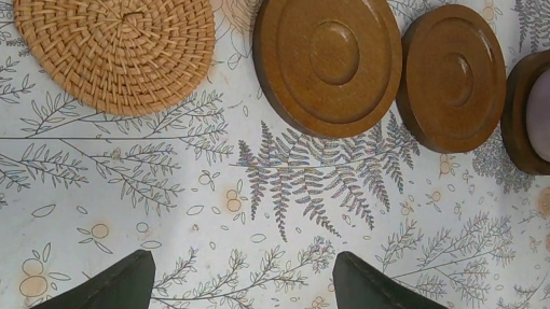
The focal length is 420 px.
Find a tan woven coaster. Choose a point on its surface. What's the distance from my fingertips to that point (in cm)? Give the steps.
Where the fingertips would meet: pixel (242, 259), depth ≈ 14.9 cm
Tan woven coaster: pixel (114, 18), depth ≈ 21.3 cm
Forward = object depth - fingertip depth = 21.3 - 14.9 = 6.4 cm
Right of the fingertips ≈ -6.7 cm
Down from the fingertips ≈ -11.5 cm
Total distance = √(forward² + right² + down²) = √(6.4² + (-6.7)² + (-11.5)²) = 14.8 cm
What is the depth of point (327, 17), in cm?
26.3
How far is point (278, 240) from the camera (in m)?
0.27
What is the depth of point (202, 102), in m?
0.24
